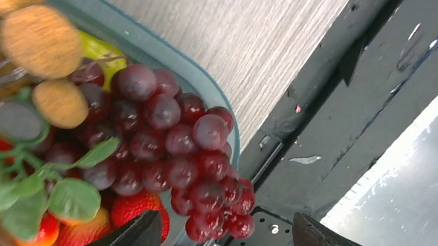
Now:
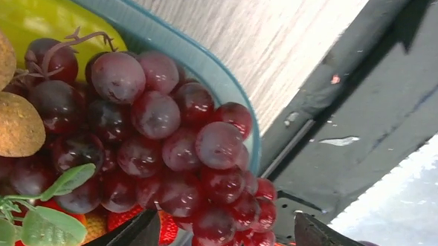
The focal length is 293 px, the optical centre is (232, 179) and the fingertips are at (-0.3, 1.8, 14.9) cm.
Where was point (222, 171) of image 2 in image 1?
[213, 152]
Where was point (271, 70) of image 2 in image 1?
[246, 98]
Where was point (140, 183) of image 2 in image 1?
[147, 167]
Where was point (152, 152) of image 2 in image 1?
[157, 141]
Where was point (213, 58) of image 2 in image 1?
[207, 75]
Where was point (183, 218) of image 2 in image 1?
[183, 190]
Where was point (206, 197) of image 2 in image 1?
[200, 175]
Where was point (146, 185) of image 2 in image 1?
[152, 167]
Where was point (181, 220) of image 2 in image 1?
[181, 193]
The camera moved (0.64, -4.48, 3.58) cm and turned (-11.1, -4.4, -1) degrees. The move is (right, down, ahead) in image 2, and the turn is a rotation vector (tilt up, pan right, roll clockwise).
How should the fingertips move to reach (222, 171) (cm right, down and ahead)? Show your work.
Match in image 1: (213, 152)
Lens distortion: small
Corrected for the turn = (213, 152) rotated by (11.1, 4.4, 1) degrees = (236, 93)
Parallax in y = 93 − 171 = -78 px
Pixels from centre = 93 − 179 = -86 px
Depth = (focal length × move down − pixels from centre × move ahead) / parallax = (293 × (-4.48) − (-86) × 3.58) / (-78) = (-1312.64 − (-307.88)) / (-78) = -1004.76 / (-78) = 12.9 cm
Right of the camera = (x − centre x) × depth / focal length = (222 − 232) × 12.9 / 293 = -0.4 cm
Down from the camera = (y − centre y) × depth / focal length = (171 − 179) × 12.9 / 293 = -0.4 cm
Offset = (right, down, depth) − fingertips = (-0.4, -0.4, 12.9) − (-0.3, 1.8, 14.9) = (-0.1, -2.2, -2.0) cm
Between the fingers? no
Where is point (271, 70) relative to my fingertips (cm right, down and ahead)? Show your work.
Match in image 1: (246, 98)
Lens distortion: small
Corrected for the turn = (246, 98) rotated by (11.1, 4.4, 1) degrees = (273, 32)
Parallax in y = 32 − 70 = -38 px
Pixels from centre = 32 − 179 = -147 px
Depth = (focal length × move down − pixels from centre × move ahead) / parallax = (293 × (-4.48) − (-147) × 3.58) / (-38) = (-1312.64 − (-526.26)) / (-38) = -786.38 / (-38) = 20.7 cm
Right of the camera = (x − centre x) × depth / focal length = (271 − 232) × 20.7 / 293 = 2.8 cm
Down from the camera = (y − centre y) × depth / focal length = (70 − 179) × 20.7 / 293 = -7.7 cm
Offset = (right, down, depth) − fingertips = (2.8, -7.7, 20.7) − (-0.3, 1.8, 14.9) = (3.1, -9.5, 5.8) cm
Between the fingers? no
